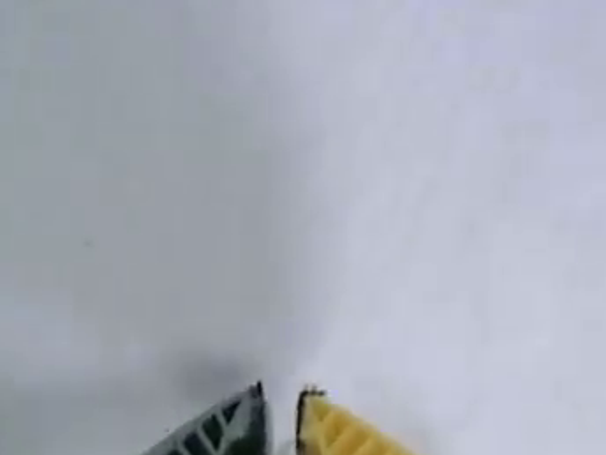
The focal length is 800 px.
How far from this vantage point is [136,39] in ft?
0.414

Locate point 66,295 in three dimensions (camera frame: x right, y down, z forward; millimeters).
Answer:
(-39, 11, 133)

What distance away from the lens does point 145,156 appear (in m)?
0.130

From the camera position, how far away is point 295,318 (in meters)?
0.138

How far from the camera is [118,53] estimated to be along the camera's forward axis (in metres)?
0.126

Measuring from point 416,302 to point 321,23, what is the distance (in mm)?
49

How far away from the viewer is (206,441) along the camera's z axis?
4.40 inches

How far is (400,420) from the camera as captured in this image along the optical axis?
143 mm

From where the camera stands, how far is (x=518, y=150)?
0.442 feet

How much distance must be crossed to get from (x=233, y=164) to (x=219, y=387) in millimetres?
39

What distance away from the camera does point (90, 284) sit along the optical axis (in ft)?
0.436

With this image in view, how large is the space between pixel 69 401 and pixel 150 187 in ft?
0.131

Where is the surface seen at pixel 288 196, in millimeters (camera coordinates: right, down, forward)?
(-2, -5, 133)

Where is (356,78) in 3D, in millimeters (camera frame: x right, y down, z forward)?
(9, -24, 131)

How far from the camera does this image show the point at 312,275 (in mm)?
136

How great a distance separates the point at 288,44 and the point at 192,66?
0.050ft
